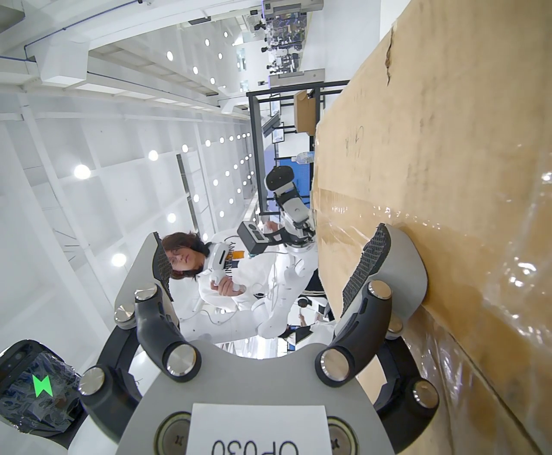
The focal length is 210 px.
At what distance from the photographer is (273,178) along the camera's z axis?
1.263ft

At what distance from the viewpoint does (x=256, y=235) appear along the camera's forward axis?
0.393m

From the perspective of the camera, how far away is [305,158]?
144.9cm

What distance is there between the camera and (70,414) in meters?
0.385

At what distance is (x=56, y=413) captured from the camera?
371 millimetres
